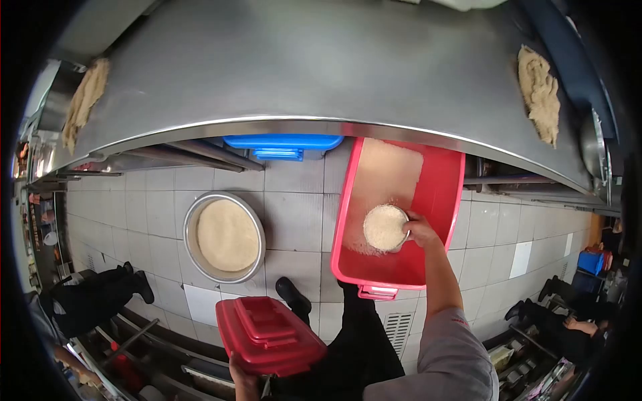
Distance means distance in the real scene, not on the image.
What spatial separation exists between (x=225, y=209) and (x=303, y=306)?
659 millimetres

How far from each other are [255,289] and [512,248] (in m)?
1.809

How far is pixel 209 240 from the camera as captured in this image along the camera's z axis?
38.26 inches

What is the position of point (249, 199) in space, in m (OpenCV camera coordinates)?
(-0.397, -0.034, 1.040)

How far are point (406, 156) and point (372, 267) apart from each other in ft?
1.403

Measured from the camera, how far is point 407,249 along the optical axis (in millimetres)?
783

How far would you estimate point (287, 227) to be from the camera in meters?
1.058

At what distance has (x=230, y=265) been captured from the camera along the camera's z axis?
1.026 metres

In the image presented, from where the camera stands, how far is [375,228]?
0.527m

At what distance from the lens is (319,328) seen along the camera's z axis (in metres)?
1.083

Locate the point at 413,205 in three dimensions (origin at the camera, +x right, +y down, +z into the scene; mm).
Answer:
(338, 0, 732)

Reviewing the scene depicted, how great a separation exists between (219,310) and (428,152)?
1014mm

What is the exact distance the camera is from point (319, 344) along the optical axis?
1.804 ft

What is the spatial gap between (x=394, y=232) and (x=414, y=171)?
317mm

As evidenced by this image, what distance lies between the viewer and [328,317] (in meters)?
1.090

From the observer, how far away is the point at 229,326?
1.868ft

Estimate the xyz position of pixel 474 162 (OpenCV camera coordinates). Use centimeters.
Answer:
(78.5, -22.6, 84.4)
